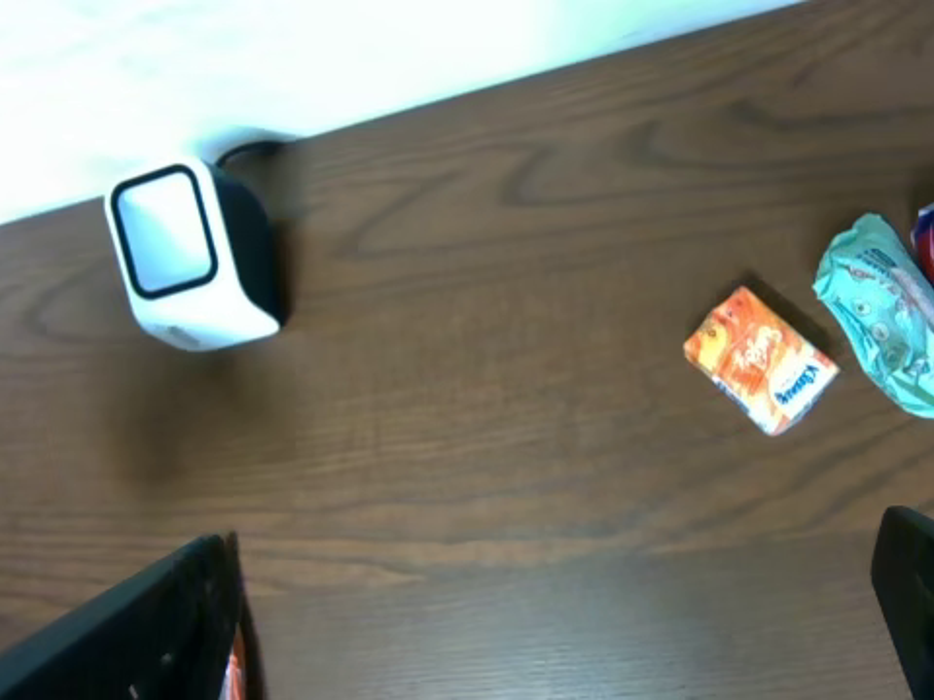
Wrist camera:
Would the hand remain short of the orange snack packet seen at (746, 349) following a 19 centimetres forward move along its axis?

yes

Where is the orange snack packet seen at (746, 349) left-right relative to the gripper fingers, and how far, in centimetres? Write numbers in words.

right: twelve centimetres

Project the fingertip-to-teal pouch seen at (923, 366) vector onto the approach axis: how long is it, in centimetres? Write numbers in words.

twenty-two centimetres

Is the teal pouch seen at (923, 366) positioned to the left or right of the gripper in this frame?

right

